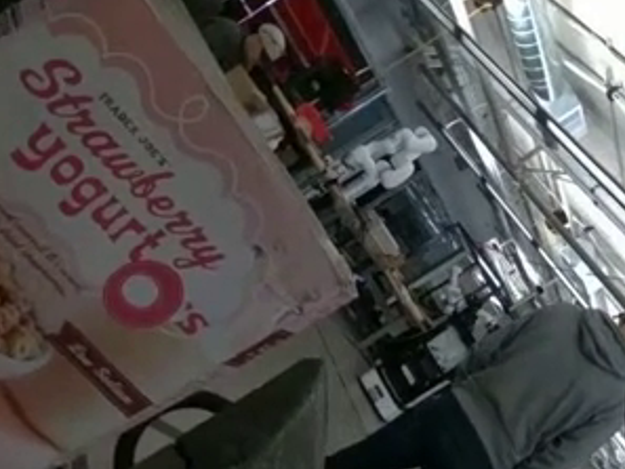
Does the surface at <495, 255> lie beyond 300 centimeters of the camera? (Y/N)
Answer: Y
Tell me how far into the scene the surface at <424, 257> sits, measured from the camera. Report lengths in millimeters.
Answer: about 5791 millimeters
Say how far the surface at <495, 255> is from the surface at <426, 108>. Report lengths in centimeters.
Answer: about 137.7 centimeters
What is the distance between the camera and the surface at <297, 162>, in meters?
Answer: about 3.753 meters
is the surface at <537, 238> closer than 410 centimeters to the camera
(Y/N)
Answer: N
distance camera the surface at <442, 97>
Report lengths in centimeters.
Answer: about 511.6 centimeters
